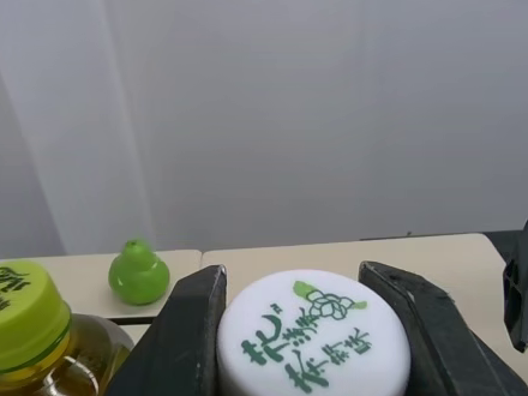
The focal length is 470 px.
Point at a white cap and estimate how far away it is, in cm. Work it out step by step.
Pixel: (315, 349)
Opposite edges: (220, 377), (407, 377)
Apparent size = 407 − 220 = 187 px
Physical size ≈ 2.8 cm
Depth = focal length × physical size ÷ apparent size = 470 × 2.8 ÷ 187 = 7.0 cm
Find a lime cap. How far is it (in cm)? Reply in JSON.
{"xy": [7, 316], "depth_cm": 13.0}
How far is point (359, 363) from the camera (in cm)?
6.9
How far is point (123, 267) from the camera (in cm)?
51.1
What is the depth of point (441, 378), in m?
0.062
